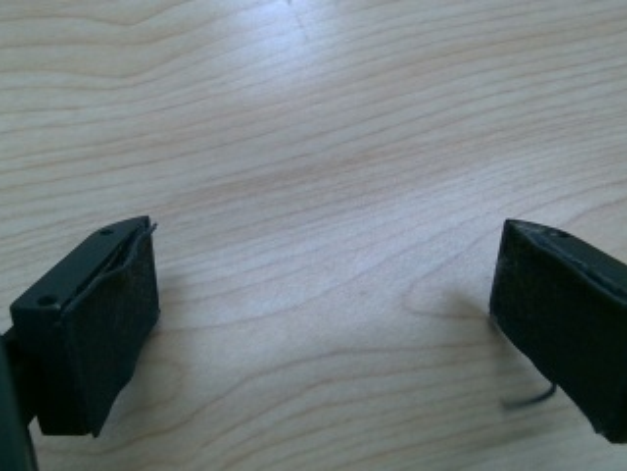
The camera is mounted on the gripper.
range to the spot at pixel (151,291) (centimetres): 9
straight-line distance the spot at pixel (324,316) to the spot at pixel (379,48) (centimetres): 10
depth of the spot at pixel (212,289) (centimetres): 11
